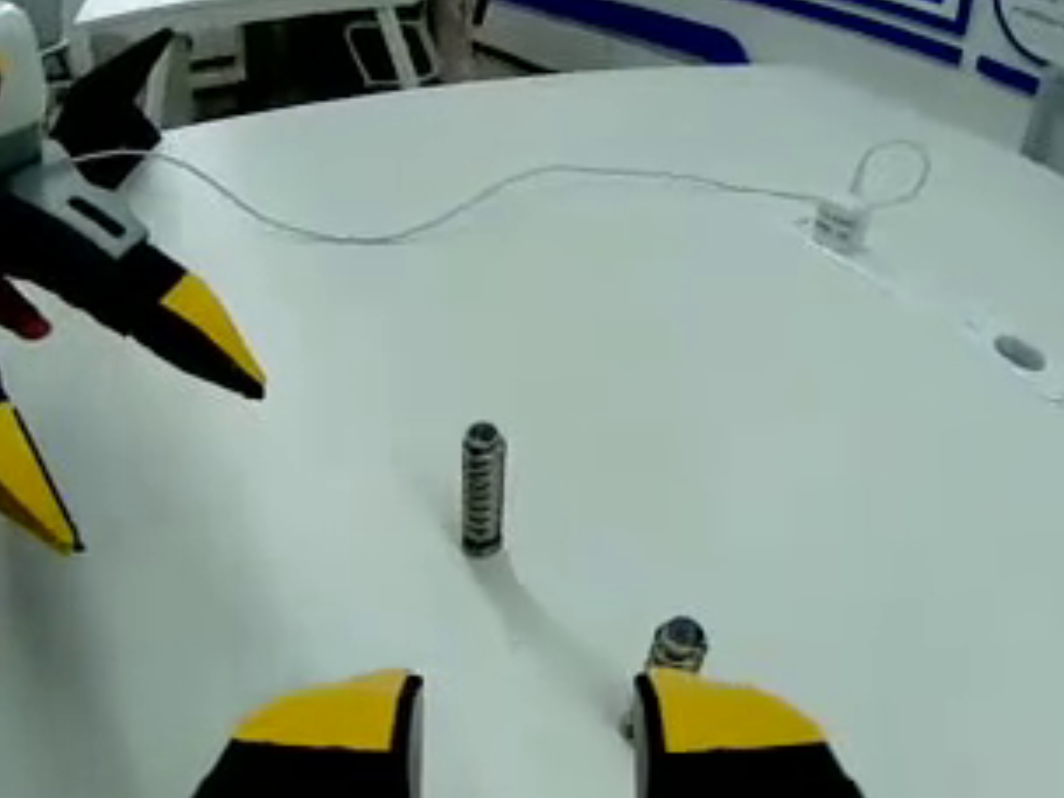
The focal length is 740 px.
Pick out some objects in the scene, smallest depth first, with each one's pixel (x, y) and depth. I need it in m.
- metal spring: [677, 645], 0.189 m
- metal spring: [484, 453], 0.248 m
- white power adapter: [841, 222], 0.511 m
- grey chair: [365, 43], 2.366 m

